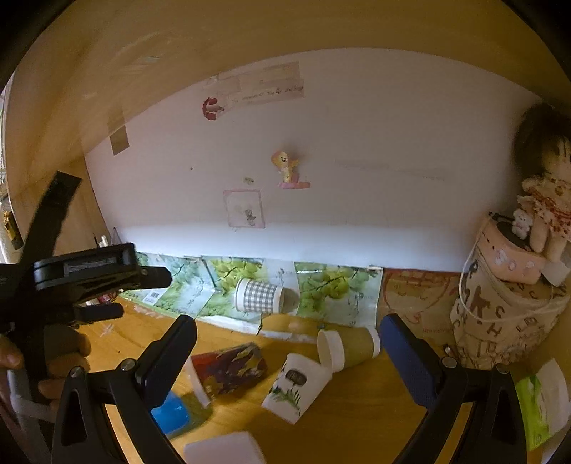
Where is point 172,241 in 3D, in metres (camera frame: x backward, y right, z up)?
(-0.468, -0.273, 0.024)

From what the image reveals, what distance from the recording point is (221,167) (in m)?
0.333

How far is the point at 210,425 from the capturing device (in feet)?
0.783

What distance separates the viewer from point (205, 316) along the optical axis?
441 mm

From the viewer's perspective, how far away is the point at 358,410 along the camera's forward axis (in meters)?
0.243

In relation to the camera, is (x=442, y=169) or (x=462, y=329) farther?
(x=462, y=329)

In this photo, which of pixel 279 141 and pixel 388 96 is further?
pixel 279 141

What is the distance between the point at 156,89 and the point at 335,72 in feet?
1.044

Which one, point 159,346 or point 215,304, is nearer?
point 159,346

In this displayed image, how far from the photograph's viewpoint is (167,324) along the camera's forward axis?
426mm

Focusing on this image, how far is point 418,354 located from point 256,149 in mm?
316

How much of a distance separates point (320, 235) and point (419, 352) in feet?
0.943

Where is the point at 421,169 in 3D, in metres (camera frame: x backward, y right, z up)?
(-0.246, 0.180, 0.112)

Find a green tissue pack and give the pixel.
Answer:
(538, 403)

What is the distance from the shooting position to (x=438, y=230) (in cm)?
28.3

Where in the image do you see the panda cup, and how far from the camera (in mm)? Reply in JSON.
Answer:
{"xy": [298, 385], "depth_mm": 240}

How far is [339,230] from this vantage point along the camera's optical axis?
0.337 metres

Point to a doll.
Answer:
(553, 205)

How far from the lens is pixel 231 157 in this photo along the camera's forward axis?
0.318 meters

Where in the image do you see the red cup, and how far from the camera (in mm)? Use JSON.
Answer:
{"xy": [228, 367], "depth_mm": 278}
